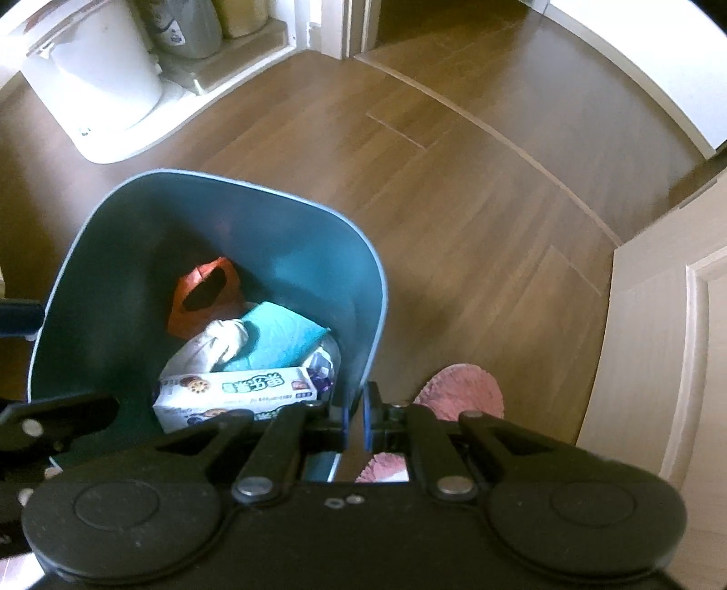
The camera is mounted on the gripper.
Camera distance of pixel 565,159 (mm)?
425 mm
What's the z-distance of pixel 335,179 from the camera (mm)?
399 mm
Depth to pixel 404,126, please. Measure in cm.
41.7 cm
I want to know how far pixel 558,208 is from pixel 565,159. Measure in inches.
4.6 in
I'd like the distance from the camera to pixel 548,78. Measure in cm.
46.8 cm
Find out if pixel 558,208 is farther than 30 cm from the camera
yes
